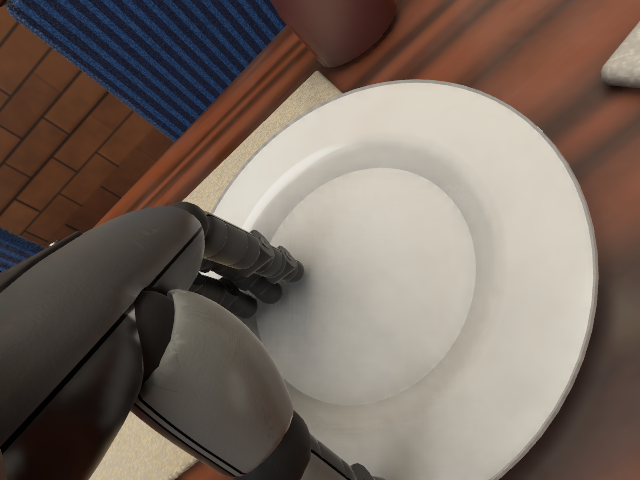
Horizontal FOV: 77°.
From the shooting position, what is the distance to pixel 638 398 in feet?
0.356

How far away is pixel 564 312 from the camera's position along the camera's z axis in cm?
11.5

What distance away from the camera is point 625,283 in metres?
0.123

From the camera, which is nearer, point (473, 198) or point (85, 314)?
point (85, 314)

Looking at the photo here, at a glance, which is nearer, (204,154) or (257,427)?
(257,427)

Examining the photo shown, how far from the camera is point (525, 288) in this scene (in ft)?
0.408

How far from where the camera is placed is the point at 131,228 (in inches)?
3.41

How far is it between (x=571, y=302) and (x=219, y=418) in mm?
101

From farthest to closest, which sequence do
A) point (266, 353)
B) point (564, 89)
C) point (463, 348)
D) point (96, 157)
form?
point (96, 157), point (564, 89), point (463, 348), point (266, 353)

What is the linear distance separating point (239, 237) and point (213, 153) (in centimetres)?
26.0

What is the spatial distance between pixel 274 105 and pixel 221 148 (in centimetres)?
6.5

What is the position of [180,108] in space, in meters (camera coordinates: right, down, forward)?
(-0.402, -0.379, 1.150)

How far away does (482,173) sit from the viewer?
147mm

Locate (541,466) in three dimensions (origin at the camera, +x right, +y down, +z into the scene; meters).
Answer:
(0.063, 0.065, 0.114)

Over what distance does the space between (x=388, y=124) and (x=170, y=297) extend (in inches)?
5.20

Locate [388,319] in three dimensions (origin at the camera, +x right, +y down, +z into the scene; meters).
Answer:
(0.027, 0.032, 0.158)

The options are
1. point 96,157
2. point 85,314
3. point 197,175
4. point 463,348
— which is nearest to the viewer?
point 85,314

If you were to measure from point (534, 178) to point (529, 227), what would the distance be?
18mm

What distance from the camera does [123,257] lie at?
3.00 inches

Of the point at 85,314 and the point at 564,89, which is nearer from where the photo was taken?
the point at 85,314

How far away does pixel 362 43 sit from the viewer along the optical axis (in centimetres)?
28.1

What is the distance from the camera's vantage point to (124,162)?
1783 millimetres

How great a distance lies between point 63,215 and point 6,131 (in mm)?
416
